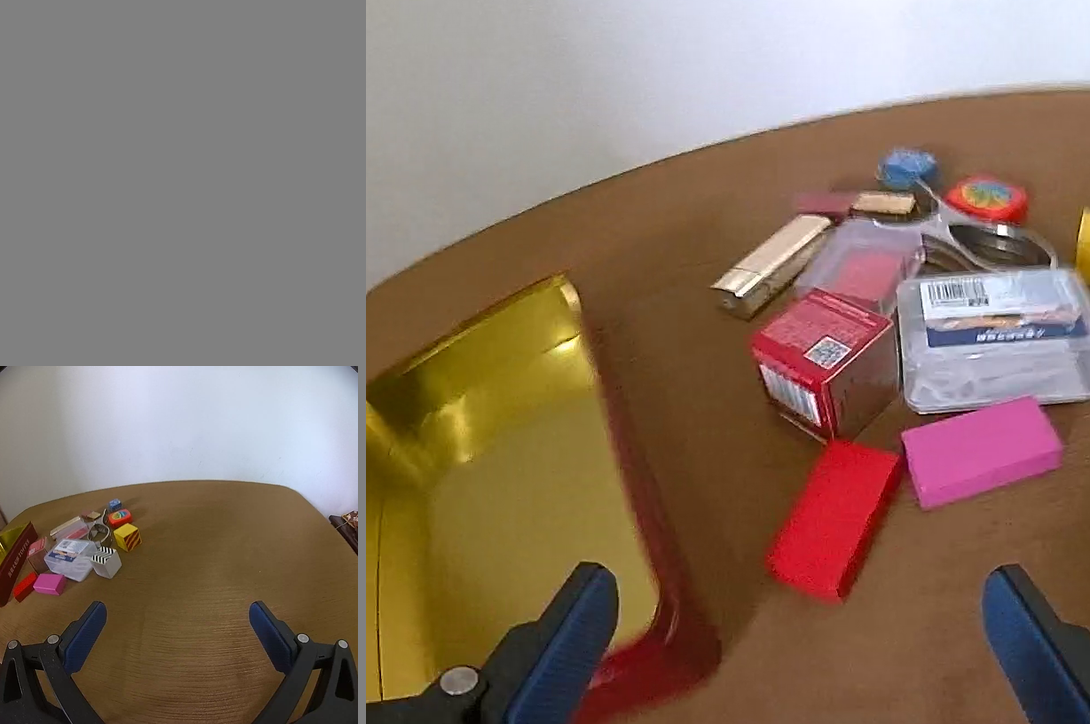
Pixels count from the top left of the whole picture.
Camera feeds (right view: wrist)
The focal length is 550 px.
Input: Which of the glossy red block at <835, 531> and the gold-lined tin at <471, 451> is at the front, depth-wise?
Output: The glossy red block
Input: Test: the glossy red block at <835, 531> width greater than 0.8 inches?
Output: Yes
